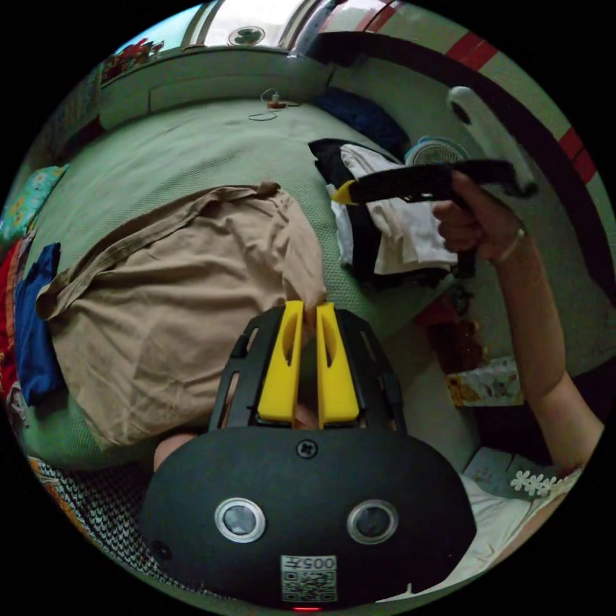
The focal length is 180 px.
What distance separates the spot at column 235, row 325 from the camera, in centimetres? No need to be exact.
29
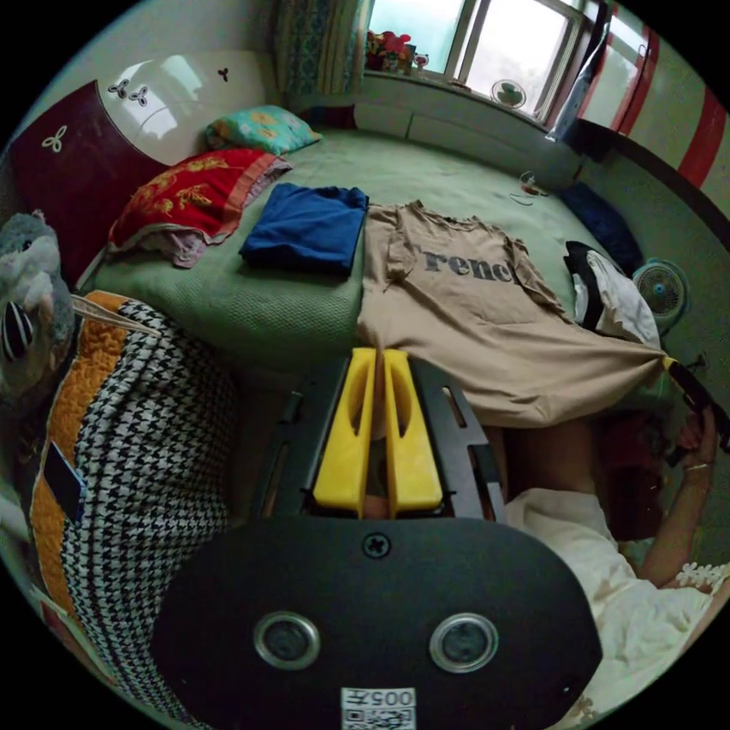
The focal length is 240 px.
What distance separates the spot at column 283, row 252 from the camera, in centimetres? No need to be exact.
51
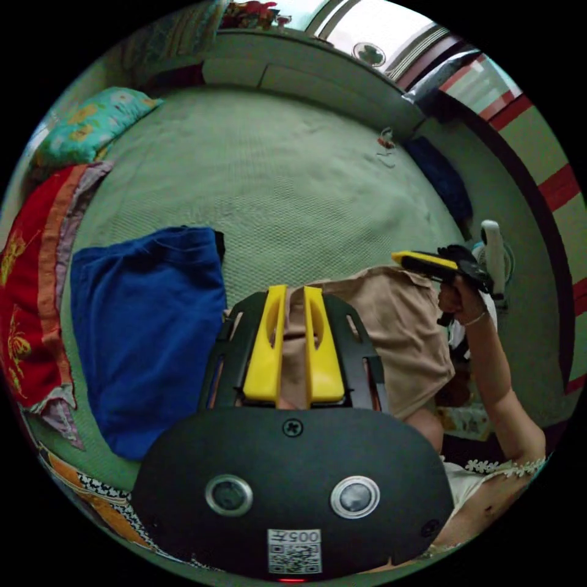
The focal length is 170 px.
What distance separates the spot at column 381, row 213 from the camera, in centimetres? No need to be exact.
47
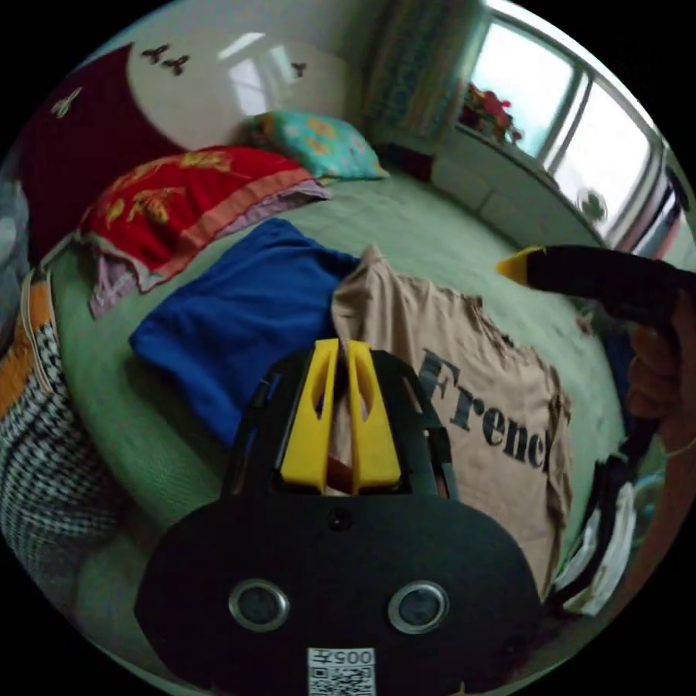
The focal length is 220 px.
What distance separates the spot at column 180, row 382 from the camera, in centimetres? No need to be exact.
21
